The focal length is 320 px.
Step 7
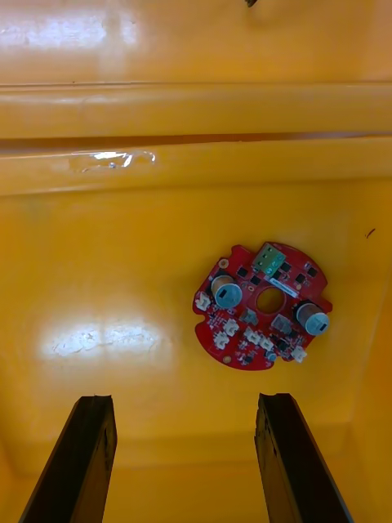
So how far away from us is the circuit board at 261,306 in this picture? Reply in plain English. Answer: Relative to the camera, the circuit board at 261,306 sits at a depth of 21.2cm.
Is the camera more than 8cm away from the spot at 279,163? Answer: Yes.
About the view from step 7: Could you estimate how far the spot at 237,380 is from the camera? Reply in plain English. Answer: The camera is separated from the spot at 237,380 by 24.5cm.
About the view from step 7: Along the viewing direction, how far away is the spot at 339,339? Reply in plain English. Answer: The distance from the camera to the spot at 339,339 comes out to 23.2cm.
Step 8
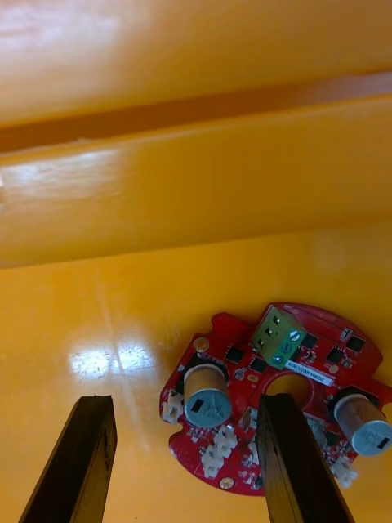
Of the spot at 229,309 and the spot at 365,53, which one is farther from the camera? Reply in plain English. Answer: In this photo, of the spot at 365,53 and the spot at 229,309, the more distant one is the spot at 229,309.
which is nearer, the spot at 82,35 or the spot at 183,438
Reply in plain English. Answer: Of the spot at 82,35 and the spot at 183,438, the lower depth value goes to the spot at 82,35.
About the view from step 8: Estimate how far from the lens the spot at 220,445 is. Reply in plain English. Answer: Relative to the camera, the spot at 220,445 sits at a depth of 12.3cm.
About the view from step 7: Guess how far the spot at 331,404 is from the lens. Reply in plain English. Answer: The camera is separated from the spot at 331,404 by 26.1cm.
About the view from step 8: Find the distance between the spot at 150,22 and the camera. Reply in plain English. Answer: Along the camera's viewing axis, the spot at 150,22 is 8.5cm out.
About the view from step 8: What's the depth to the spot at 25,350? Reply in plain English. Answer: The distance from the camera to the spot at 25,350 comes out to 13.0cm.
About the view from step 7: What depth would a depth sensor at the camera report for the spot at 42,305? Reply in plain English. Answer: The range from the camera to the spot at 42,305 is 21.2cm.
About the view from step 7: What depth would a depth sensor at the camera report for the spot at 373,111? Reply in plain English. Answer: In camera coordinates, the spot at 373,111 has a depth of 11.0cm.
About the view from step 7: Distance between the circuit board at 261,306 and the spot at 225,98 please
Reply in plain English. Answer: The actual distance between the circuit board at 261,306 and the spot at 225,98 is close to 14.1cm.
